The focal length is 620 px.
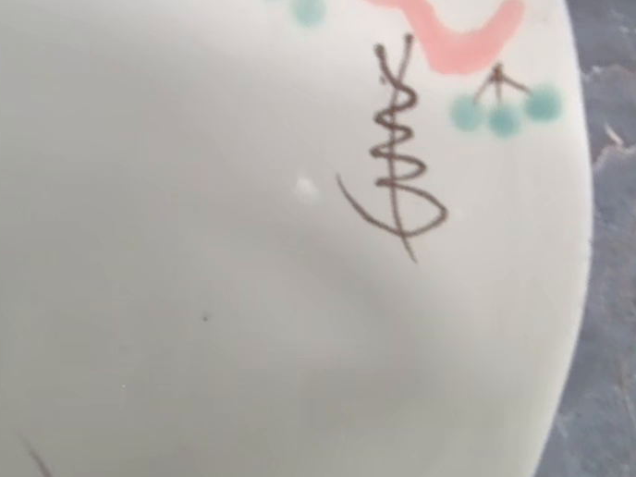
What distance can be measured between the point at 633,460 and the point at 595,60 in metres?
0.097

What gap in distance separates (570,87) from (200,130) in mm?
88

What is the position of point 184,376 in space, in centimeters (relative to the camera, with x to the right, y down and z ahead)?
(-2.5, 2.4, 11.8)

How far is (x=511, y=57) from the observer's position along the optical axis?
13.8 centimetres

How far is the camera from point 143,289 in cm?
11.8

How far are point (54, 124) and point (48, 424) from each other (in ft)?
0.164

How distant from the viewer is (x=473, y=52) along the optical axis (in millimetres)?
136

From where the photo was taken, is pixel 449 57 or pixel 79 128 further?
pixel 449 57

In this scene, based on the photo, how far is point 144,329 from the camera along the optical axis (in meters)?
0.117

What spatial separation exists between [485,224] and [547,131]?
0.086 ft

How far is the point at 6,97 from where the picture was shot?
0.363 feet

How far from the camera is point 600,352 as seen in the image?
0.157 metres

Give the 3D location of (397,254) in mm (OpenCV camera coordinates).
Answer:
(17, 3, 133)

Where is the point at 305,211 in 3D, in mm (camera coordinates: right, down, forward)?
(-3, -5, 129)

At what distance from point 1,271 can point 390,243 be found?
2.95 inches

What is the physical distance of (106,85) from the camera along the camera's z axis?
0.384 ft

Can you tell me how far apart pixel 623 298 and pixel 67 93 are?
13.9 cm

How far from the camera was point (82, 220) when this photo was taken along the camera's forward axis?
0.377 ft

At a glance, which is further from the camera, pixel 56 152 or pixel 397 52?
pixel 397 52

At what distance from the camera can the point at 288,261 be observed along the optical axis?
0.419ft
